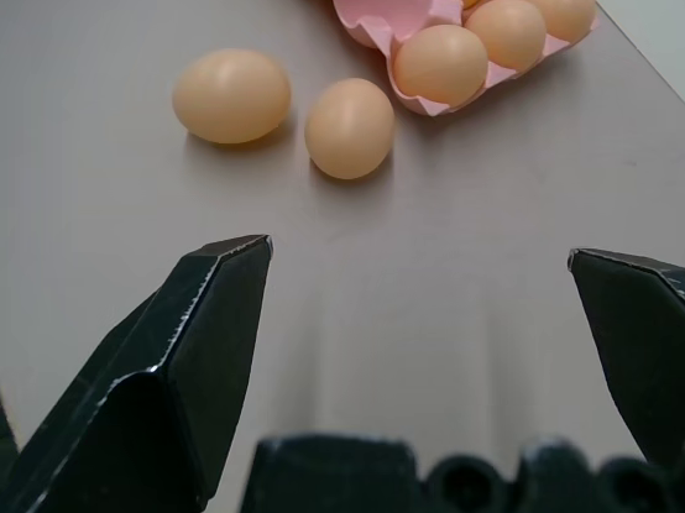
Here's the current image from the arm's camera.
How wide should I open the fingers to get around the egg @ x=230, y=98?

4.9 centimetres

